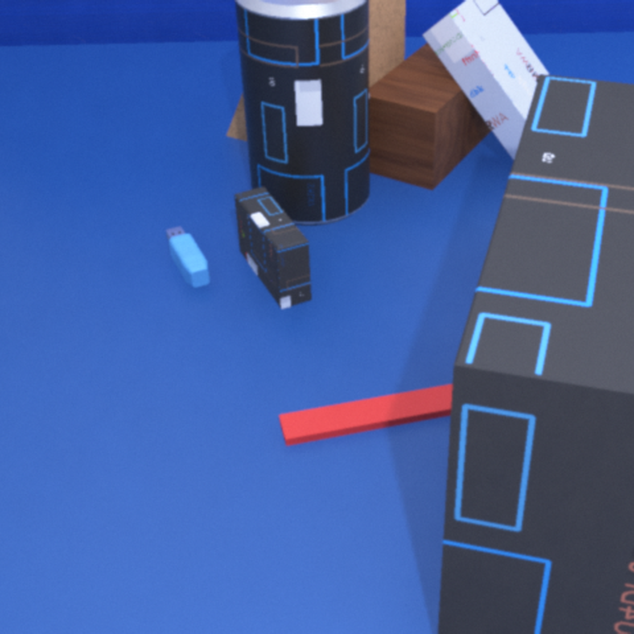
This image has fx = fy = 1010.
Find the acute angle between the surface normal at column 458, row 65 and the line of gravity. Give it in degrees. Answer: 90
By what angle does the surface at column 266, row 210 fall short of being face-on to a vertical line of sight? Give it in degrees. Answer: 0
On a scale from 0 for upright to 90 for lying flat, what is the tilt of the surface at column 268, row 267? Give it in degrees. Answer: 0
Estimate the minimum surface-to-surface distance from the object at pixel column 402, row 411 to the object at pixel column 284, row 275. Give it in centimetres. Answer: 7.6
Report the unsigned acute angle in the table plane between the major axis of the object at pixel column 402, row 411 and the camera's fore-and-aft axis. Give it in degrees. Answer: 80
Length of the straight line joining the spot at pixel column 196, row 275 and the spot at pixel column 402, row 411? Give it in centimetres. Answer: 13.6
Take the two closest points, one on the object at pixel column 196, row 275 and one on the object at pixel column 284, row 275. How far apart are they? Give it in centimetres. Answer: 2.2
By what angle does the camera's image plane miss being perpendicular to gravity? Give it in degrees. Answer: 52
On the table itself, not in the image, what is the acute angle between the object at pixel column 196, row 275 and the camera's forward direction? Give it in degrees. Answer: 21
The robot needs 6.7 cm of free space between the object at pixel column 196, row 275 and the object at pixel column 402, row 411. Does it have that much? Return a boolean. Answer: true
